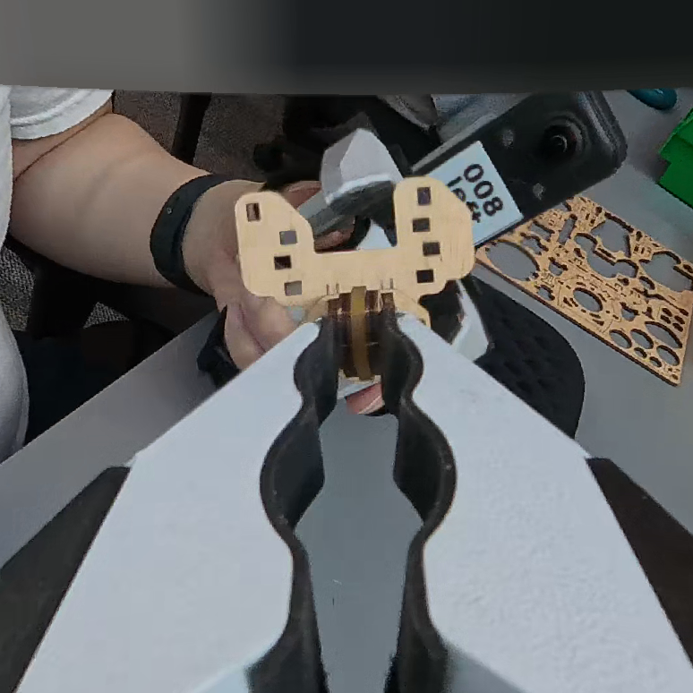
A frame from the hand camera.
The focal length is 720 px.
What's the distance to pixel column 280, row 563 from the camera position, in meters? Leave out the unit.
0.079

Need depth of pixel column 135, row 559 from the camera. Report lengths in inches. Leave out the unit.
3.2

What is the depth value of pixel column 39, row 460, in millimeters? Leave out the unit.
290

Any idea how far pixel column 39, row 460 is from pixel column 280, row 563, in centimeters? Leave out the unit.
24.2

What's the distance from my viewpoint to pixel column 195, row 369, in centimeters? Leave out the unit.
35.5

